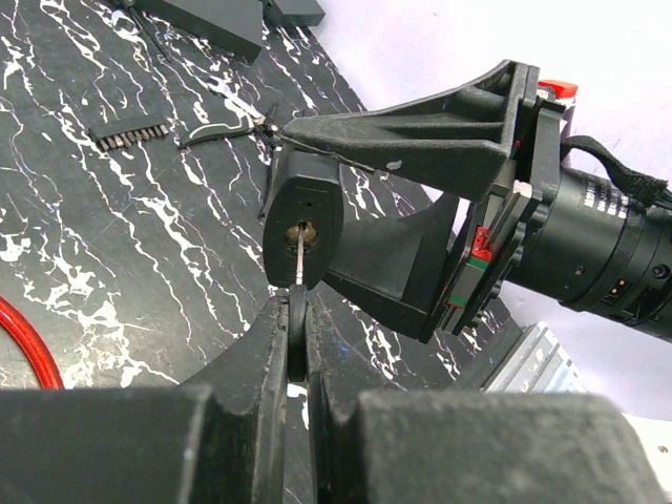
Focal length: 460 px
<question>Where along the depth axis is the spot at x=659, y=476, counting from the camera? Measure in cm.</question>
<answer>34.9 centimetres.</answer>
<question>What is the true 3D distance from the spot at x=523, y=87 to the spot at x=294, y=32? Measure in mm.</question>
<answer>583 millimetres.</answer>
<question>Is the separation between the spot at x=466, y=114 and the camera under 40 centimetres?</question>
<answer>Yes.</answer>
